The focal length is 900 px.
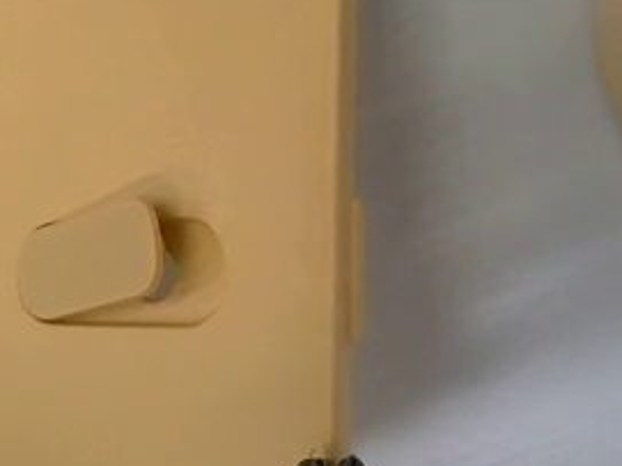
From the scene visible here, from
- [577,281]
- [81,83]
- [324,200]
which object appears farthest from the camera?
[577,281]

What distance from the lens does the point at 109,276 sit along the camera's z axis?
170mm

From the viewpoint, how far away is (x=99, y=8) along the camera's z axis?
0.180m

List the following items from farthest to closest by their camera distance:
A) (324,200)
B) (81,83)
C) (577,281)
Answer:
(577,281)
(81,83)
(324,200)

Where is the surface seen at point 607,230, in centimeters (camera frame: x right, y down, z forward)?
(6.7, 0.0, 20.3)

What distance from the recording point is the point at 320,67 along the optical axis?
0.513ft

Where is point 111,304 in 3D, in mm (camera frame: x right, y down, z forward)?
(-38, 14, 172)

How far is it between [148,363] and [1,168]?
0.053 meters

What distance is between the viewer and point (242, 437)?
0.159m

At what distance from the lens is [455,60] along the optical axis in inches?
7.86

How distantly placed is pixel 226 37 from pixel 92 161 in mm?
36

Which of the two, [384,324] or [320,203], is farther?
[384,324]

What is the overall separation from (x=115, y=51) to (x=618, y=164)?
10.9 centimetres

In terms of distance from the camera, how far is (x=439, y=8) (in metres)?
0.198

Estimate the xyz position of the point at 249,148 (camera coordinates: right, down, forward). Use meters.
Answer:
(-0.011, -0.014, 0.162)

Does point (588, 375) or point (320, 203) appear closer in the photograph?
point (320, 203)

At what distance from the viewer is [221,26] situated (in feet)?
0.550

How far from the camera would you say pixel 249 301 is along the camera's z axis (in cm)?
16.0

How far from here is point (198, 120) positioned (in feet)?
0.552

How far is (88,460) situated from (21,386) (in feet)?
0.072

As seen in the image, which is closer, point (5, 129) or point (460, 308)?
point (5, 129)

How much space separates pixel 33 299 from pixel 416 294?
3.34 inches

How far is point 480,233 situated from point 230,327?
7.1 centimetres
